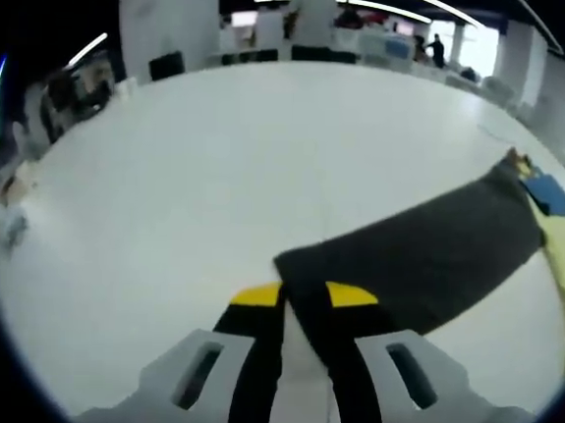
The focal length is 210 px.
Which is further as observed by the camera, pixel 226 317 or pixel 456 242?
pixel 456 242

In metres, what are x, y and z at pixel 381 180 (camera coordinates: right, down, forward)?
(0.097, -0.030, 0.187)

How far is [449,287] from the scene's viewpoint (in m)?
0.106

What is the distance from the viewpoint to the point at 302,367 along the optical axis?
0.298ft

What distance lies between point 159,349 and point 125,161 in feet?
0.895

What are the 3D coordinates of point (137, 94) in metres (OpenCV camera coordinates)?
(-0.654, -0.485, 0.640)

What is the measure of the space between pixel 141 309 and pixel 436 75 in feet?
9.061

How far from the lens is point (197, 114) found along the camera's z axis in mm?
330

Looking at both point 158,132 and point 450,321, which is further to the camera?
point 158,132

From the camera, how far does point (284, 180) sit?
0.193 m

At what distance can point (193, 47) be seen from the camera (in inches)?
66.39

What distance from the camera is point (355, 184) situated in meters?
0.184

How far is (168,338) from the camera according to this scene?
0.331 feet

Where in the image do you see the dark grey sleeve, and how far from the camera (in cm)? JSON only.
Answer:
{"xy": [421, 261], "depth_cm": 12.3}

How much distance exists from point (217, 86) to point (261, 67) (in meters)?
0.278

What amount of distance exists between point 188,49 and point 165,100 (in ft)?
6.751

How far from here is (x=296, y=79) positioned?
45.9cm

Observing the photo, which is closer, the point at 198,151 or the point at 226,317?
the point at 226,317
